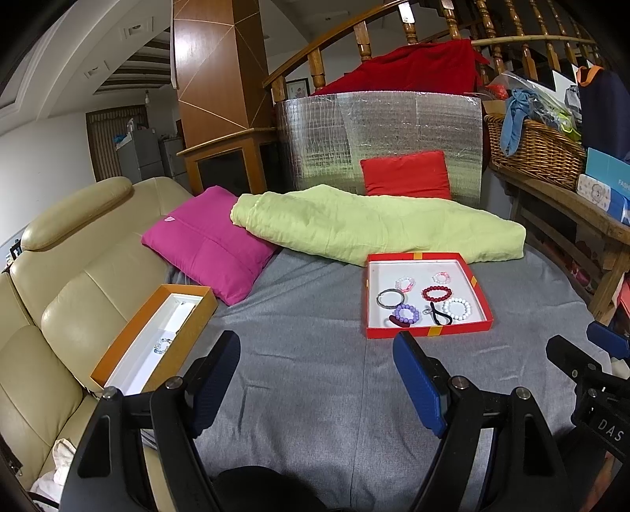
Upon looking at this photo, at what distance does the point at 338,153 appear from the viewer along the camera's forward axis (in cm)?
107.6

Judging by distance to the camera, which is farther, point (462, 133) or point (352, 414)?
point (462, 133)

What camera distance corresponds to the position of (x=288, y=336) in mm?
479

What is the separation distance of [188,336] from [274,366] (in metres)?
0.220

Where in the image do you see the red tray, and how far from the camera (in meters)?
[429, 330], 0.407 meters

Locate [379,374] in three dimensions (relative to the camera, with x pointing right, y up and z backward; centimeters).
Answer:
(11.0, -17.5, -37.0)

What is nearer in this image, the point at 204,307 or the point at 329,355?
the point at 329,355

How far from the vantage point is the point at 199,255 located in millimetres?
608

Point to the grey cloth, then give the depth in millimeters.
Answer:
[315, 374], 391 millimeters

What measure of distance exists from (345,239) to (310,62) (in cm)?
99.5

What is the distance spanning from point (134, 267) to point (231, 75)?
880 millimetres

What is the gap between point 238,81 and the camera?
2.536ft

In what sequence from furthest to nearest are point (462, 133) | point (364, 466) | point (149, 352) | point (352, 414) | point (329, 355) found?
point (462, 133) > point (149, 352) > point (329, 355) > point (352, 414) > point (364, 466)

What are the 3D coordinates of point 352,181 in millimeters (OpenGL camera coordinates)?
(189, 445, -1142)

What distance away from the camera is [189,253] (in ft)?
1.984

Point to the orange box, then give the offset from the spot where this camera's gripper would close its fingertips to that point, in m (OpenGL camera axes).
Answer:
(118, 355), offset (-0.477, -0.171, -0.287)

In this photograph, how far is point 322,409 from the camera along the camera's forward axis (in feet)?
1.102

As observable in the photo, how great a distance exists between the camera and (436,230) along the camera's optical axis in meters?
0.641

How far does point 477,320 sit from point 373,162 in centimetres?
86.9

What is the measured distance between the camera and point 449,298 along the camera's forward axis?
0.482 m
